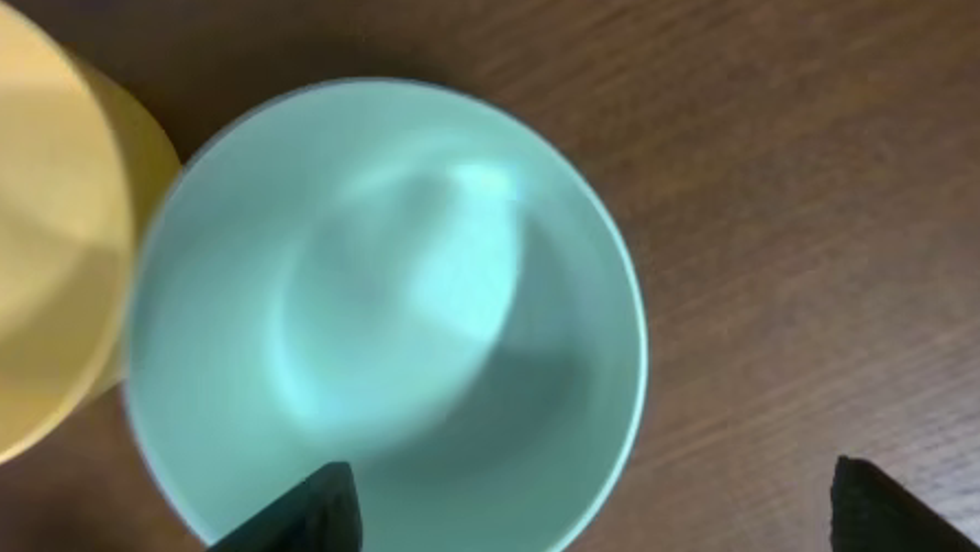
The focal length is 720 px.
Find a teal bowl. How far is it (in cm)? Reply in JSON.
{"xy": [390, 319], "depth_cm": 20.5}
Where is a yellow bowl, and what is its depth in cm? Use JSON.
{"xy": [31, 166], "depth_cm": 20.8}
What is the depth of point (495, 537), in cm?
17.1
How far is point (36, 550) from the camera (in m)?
0.213
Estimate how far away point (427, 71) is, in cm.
20.5
